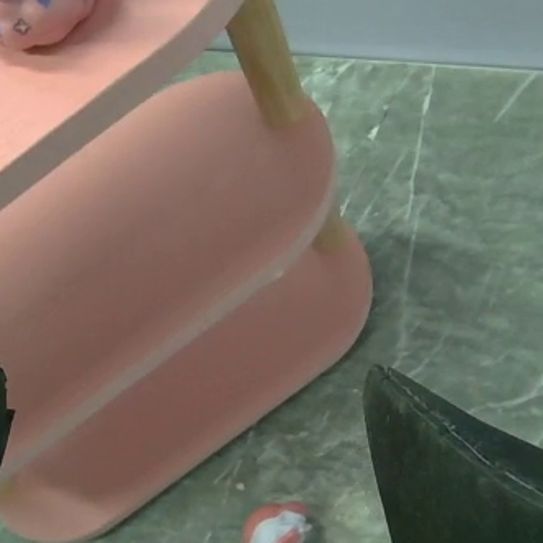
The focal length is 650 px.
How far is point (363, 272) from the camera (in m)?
0.536
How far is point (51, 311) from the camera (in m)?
0.412
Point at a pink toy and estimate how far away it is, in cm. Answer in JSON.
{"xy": [277, 529], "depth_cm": 43.9}
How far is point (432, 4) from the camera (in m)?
0.590
